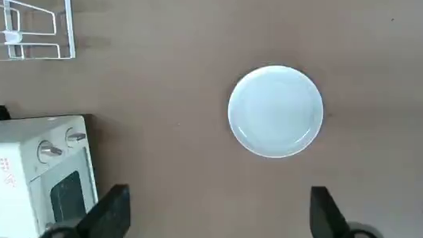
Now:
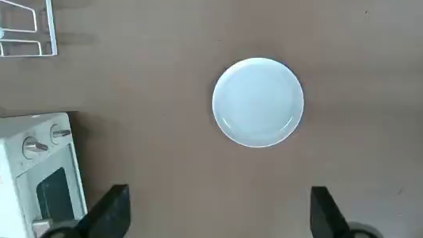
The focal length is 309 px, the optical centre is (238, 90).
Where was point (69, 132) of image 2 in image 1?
[84, 135]
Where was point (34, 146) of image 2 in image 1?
[49, 150]
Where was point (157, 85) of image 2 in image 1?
[172, 90]
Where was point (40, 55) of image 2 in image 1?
[58, 57]
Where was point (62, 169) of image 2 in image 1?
[76, 173]
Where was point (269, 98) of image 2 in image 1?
[287, 108]
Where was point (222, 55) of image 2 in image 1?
[239, 62]
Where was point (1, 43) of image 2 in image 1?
[22, 45]
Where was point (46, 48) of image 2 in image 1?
[65, 51]
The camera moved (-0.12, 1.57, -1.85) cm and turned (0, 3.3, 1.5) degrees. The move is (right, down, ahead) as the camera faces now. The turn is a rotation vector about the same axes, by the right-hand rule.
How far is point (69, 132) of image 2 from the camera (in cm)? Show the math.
Same point in image 1: (84, 135)
Lens distortion: small
With the camera's turn undone = (84, 135) rotated by (0, -3.3, -1.5) degrees = (62, 141)
Disparity in y = 141 - 132 = 9 px, too small to triangulate
Depth: about 61.6 cm
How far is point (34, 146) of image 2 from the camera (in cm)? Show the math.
Same point in image 1: (49, 150)
Lens distortion: small
With the camera's turn undone = (49, 150) rotated by (0, -3.3, -1.5) degrees = (25, 158)
Disparity in y = 158 - 146 = 12 px
Pixels from centre = 158 - 90 = 68 px
Depth = (focal length * move down - pixels from centre * move ahead) / disparity = (309 * 1.57 - 68 * (-1.85)) / 12 = (485.13 - (-125.8)) / 12 = 610.93 / 12 = 50.9 cm
